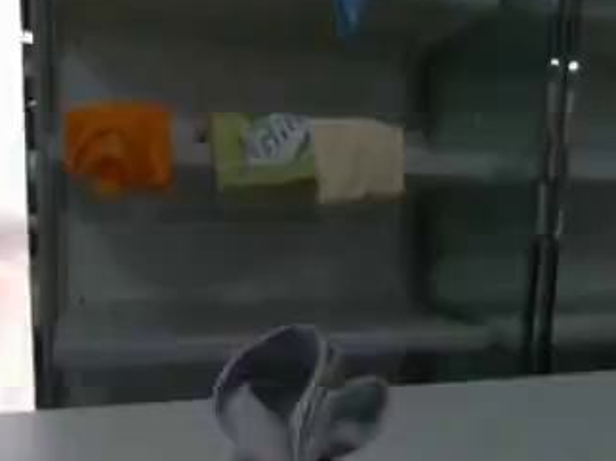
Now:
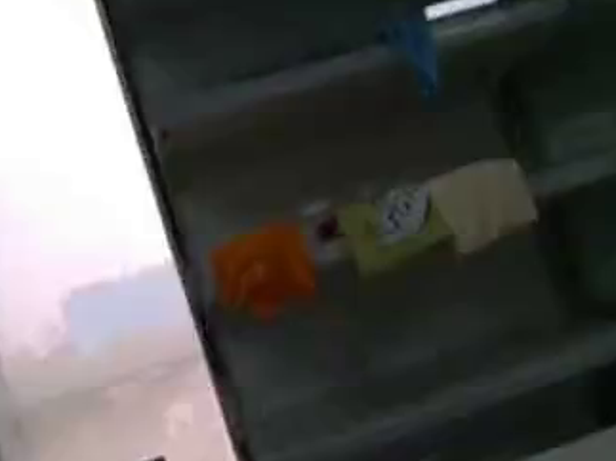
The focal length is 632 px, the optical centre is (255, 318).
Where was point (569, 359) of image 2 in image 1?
[385, 335]
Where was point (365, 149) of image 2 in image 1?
[271, 75]
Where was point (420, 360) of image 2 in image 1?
[257, 301]
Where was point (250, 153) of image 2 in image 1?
[154, 34]
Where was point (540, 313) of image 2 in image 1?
[382, 293]
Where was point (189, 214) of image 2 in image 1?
[69, 73]
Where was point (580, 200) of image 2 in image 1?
[449, 197]
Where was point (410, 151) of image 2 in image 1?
[315, 95]
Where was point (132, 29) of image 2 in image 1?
out of view
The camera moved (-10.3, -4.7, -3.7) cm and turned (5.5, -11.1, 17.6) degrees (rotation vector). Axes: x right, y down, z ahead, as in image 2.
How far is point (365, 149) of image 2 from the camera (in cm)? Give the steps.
Match in image 1: (271, 75)
Lens distortion: small
Without the rotation = (271, 75) rotated by (-5.5, 11.1, -17.6) degrees = (327, 127)
Disparity in x = 327 - 365 = -38 px
Pixels from centre = 327 - 255 = 72 px
Depth = (focal length · move right - pixels from centre · move ahead) / disparity = (632 · (-10.3) - 72 · (-3.7)) / (-38) = (-6509.6 - (-266.4)) / (-38) = -6243.2 / (-38) = 164.3 cm
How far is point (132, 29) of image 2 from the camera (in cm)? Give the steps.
Match in image 1: out of view, so can't triangulate
Depth by eye ≈ 155.9 cm
